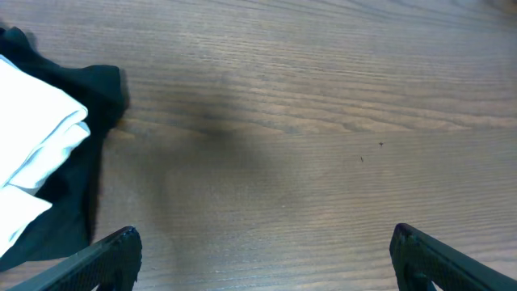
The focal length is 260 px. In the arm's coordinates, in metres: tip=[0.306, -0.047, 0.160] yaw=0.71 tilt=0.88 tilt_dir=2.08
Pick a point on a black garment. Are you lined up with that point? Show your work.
Black garment: pixel (56, 235)
Going straight down, the gripper lands at: (218, 248)
Offset right in the image ≈ -0.125 m
Offset up in the image ≈ 0.007 m
Image right, in the arm's axes = (cos(yaw), sin(yaw)) = (cos(0.71), sin(0.71)) = (0.758, 0.652)
Image up, in the arm's axes = (-sin(yaw), cos(yaw)) = (-0.652, 0.758)
Move = offset right × image right + offset up × image up = -0.125 × (0.758, 0.652) + 0.007 × (-0.652, 0.758) = (-0.099, -0.076) m
Goal = tip + move = (0.306, -0.047) + (-0.099, -0.076) = (0.207, -0.123) m
Length of the move = √((-0.099)² + (-0.076)²) = 0.125 m
Lined up (within 0.02 m)? 0.125 ≥ 0.02, so no
